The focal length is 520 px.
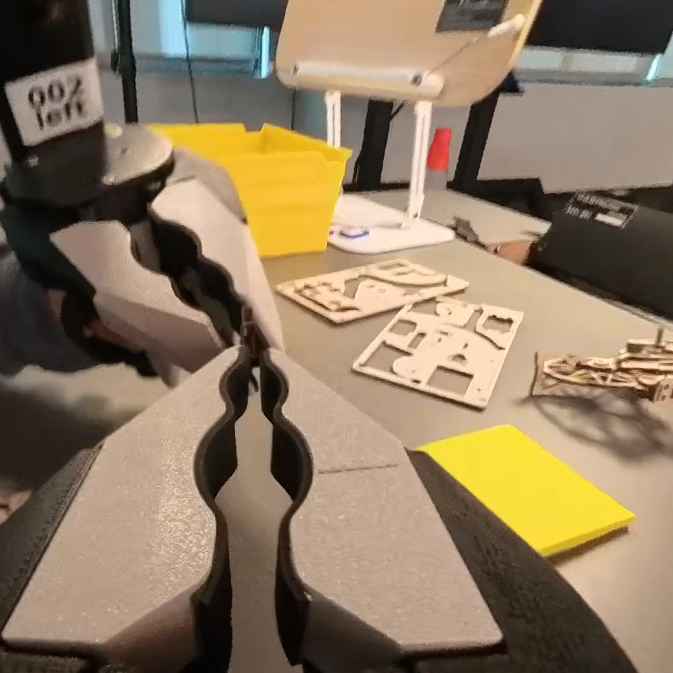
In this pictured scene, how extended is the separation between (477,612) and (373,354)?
0.33m

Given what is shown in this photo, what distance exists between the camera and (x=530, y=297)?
0.53 meters

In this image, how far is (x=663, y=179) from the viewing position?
4879 mm

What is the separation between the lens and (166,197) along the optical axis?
0.685 feet

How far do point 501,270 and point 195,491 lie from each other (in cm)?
55.2

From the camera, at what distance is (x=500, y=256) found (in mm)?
702

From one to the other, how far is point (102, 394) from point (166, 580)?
0.27 m

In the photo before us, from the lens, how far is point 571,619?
0.224 feet

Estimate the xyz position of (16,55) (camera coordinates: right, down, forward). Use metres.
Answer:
(-0.120, -0.103, 0.191)

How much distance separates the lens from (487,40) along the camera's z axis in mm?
542

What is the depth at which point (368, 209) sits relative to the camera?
745 mm

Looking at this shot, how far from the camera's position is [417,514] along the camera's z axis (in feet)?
0.27

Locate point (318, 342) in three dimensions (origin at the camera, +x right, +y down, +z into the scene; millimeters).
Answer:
(-18, 8, 401)

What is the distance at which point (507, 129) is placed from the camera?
3867 millimetres

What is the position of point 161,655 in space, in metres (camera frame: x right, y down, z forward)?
(-0.023, 0.042, 0.061)
